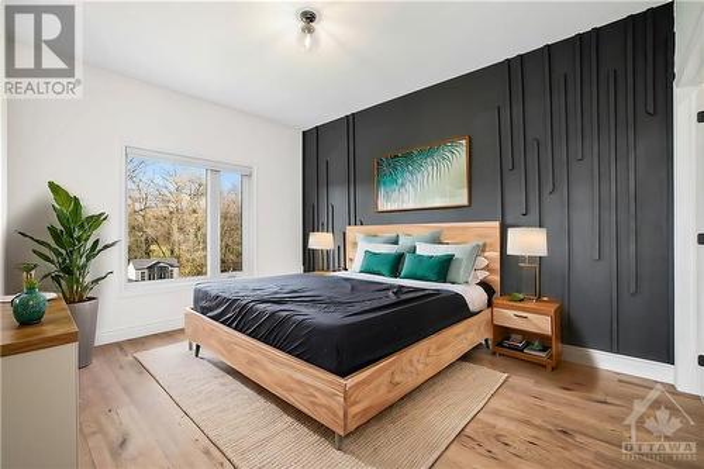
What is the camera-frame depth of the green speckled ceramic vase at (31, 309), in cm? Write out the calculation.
Edges: (28, 287), (28, 325)
Actual span across the view ≈ 13.8 cm
Apparent span = 325 − 287 = 38 px
Focal length ≈ 310 px
Distance = focal length × actual span ÷ apparent span = 310 × 13.8 ÷ 38 = 112.6 cm
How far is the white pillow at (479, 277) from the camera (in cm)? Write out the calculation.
Edges: (470, 276), (490, 274)
Actual span across the view ≈ 19.7 cm
Apparent span = √((490 − 470)² + (276 − 274)²) = 20 px
Distance = focal length × actual span ÷ apparent span = 310 × 19.7 ÷ 20 = 305.4 cm
